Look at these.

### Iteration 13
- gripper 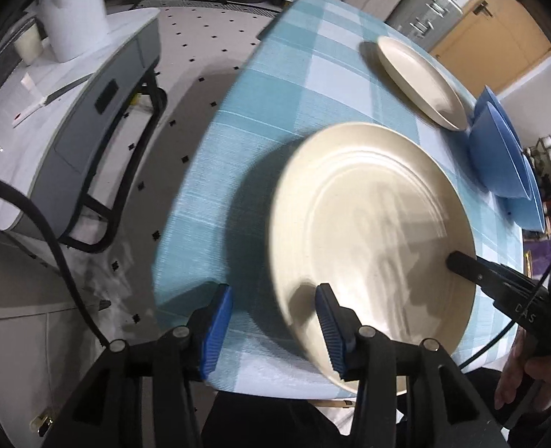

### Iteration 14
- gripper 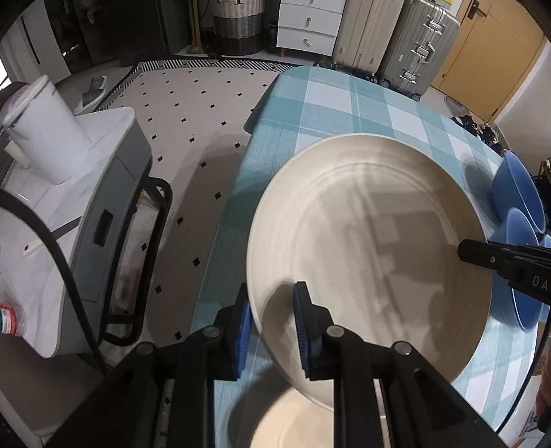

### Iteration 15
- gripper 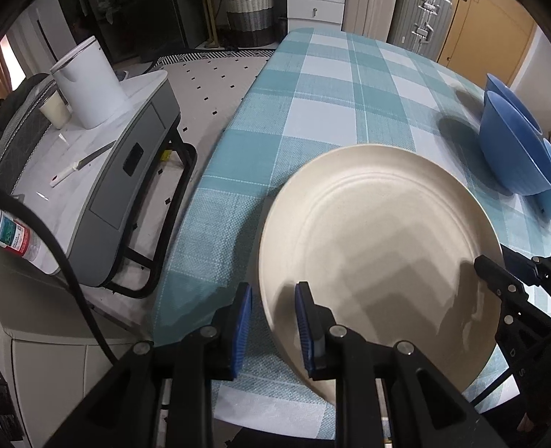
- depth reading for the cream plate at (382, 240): 0.150 metres
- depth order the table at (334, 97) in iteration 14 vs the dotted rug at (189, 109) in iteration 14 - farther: the dotted rug
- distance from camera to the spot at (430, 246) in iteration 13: 0.159 metres
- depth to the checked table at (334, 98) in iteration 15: 0.237 metres
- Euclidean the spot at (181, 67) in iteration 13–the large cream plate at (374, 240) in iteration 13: 0.913 metres
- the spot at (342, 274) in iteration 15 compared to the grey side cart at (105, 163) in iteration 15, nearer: the spot at (342, 274) in iteration 15
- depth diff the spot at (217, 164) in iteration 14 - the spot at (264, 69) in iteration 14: -0.305 metres
